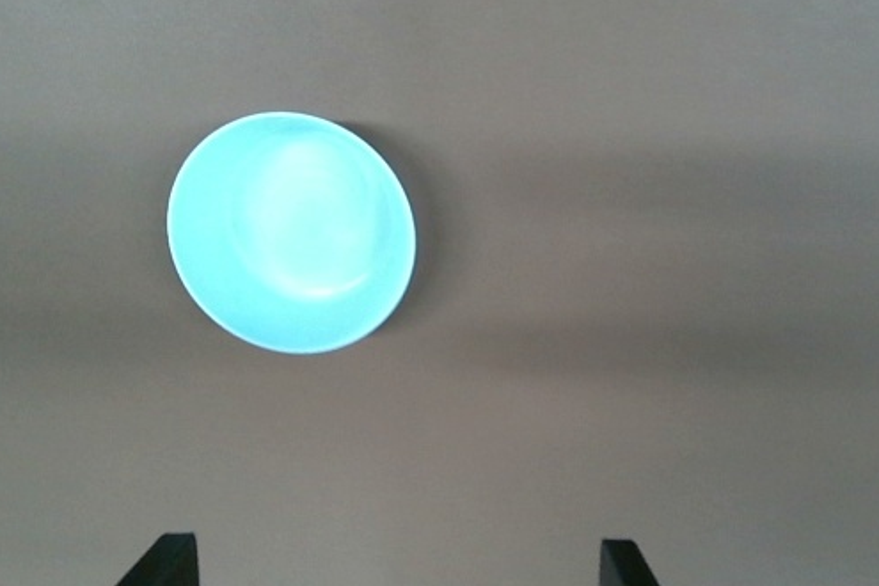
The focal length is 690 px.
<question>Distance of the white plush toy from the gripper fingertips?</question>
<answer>I can't see the white plush toy here.</answer>
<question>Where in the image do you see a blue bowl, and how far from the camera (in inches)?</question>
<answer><292, 231>, 14.6 in</answer>
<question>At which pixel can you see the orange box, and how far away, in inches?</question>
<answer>I can't answer that: there isn't an orange box in the photo.</answer>
